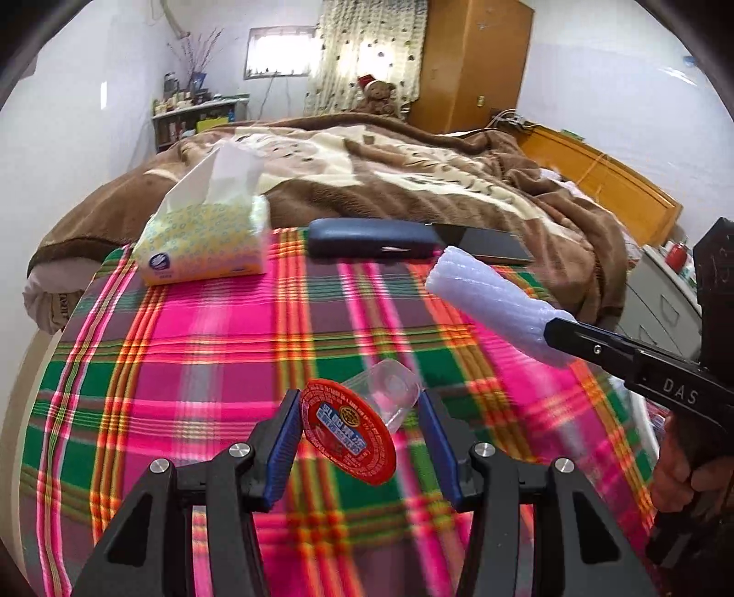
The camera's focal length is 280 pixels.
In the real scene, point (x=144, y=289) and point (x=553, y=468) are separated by 33.4cm, point to point.
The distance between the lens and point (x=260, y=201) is 26.8cm.
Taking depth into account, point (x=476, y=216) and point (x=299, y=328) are 50.7cm apart.
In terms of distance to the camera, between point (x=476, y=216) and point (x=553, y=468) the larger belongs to point (x=476, y=216).
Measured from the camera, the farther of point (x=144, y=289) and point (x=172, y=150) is point (x=172, y=150).
